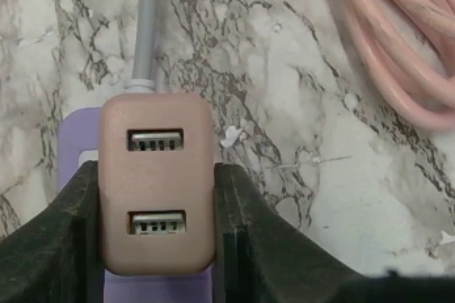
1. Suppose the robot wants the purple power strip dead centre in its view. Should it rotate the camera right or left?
left
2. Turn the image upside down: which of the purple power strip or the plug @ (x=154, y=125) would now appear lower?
the plug
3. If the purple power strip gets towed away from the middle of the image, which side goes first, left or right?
left
